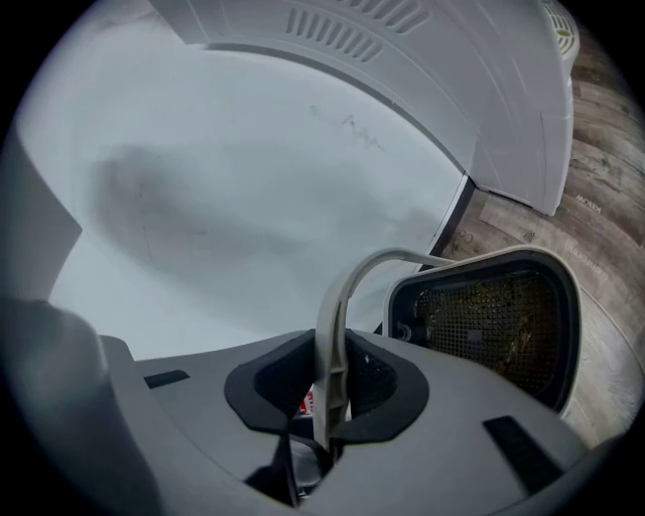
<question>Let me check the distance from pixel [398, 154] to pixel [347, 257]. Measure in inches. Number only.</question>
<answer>10.4</answer>
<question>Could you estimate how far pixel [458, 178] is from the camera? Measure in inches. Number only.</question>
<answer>13.5</answer>
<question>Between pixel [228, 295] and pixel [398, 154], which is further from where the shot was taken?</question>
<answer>pixel [228, 295]</answer>
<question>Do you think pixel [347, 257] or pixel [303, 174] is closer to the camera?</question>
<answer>pixel [303, 174]</answer>
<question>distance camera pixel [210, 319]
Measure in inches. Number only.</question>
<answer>14.1</answer>
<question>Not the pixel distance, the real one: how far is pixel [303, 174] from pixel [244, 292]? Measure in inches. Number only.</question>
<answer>11.8</answer>
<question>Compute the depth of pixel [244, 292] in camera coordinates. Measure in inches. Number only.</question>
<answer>13.6</answer>
